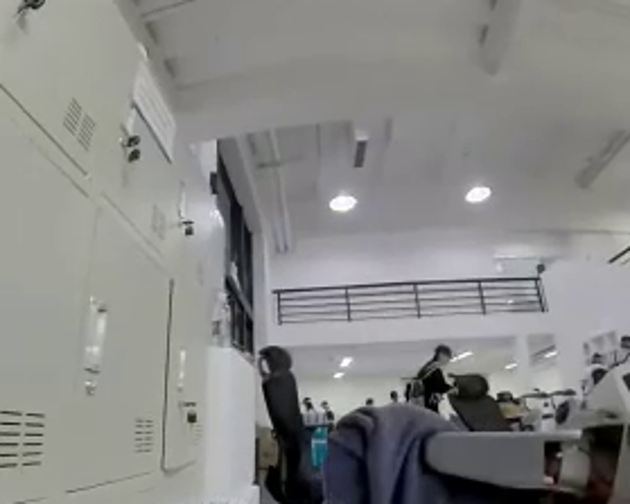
**How much distance lies between the spot at pixel (283, 188) and the spot at pixel (484, 403), point to point (feet)? A rough figure will do. Tell me briefly.**
They're about 16 feet apart.

**How much distance lies between the spot at pixel (186, 306) and the spot at pixel (10, 430), point to point (feet)? A rough figure will do. Tell me briefly.**
They're about 2 feet apart.

**How much distance lies between the spot at pixel (328, 229) and the spot at pixel (439, 227), point to point (feet)? A rough figure will do. Tell me briefly.**
They're about 8 feet apart.

